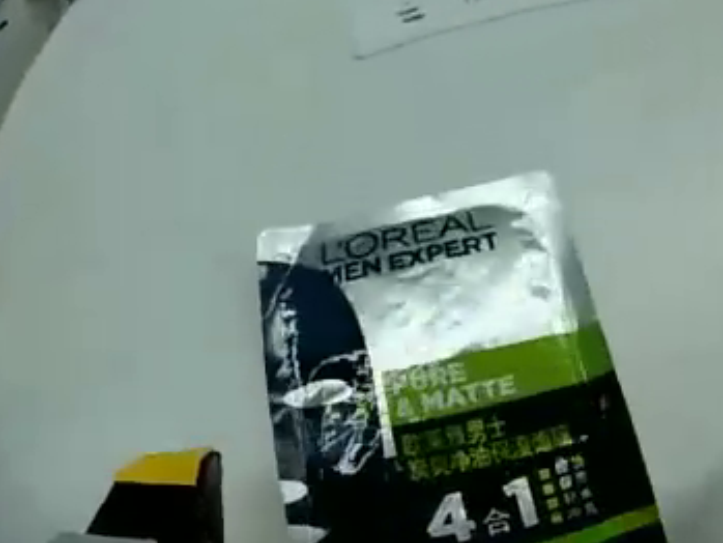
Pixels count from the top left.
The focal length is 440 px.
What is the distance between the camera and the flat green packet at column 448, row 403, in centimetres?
approx. 13.4 centimetres

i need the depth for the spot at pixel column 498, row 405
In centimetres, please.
approx. 12.9 centimetres

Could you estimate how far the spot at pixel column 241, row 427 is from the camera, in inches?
approx. 6.1 inches

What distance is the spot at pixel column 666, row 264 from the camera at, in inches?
approx. 5.2 inches

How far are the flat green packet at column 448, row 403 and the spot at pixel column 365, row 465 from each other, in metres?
approx. 0.034 metres

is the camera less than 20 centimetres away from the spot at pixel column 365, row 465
yes

